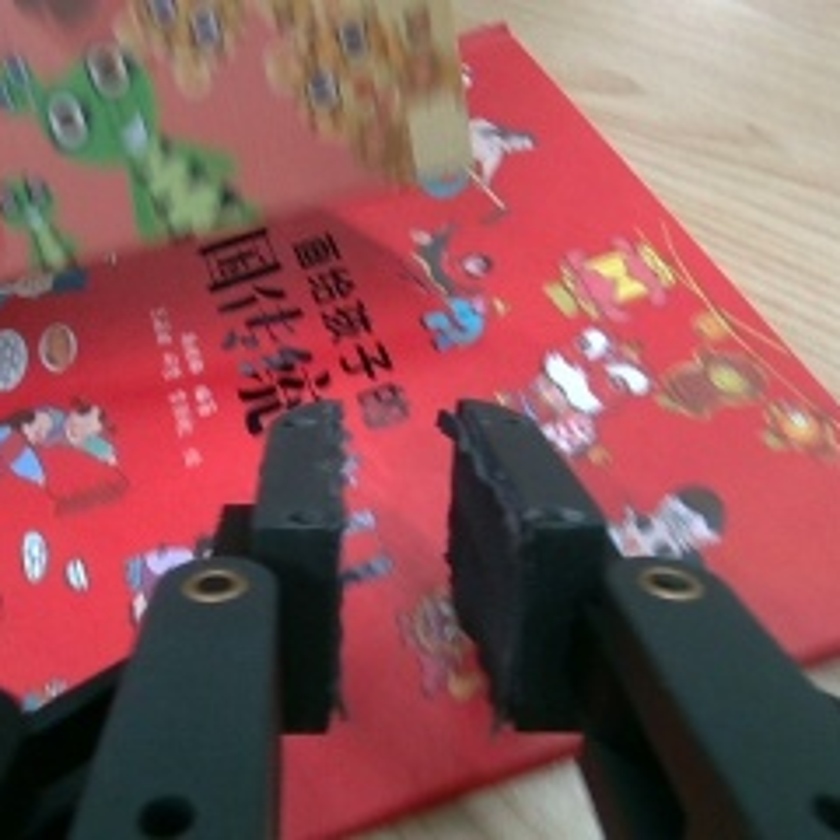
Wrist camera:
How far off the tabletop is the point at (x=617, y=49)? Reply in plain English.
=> Relative to the tabletop, the height of the point at (x=617, y=49) is 0 millimetres.
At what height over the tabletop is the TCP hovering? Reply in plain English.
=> The fingertips are 33 millimetres off the tabletop.
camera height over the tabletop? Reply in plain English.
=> The camera is 130 millimetres above the tabletop.
